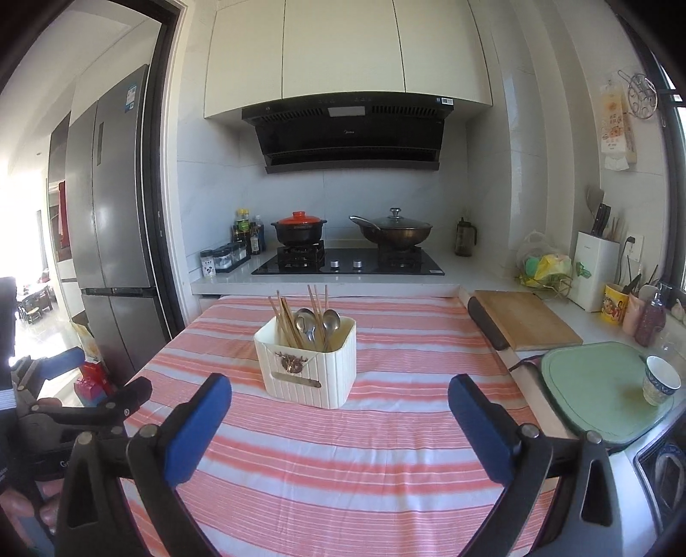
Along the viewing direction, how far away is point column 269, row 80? 79.4 cm.
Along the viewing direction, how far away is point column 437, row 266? 101.8 cm.
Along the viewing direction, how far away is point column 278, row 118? 93.7 cm.
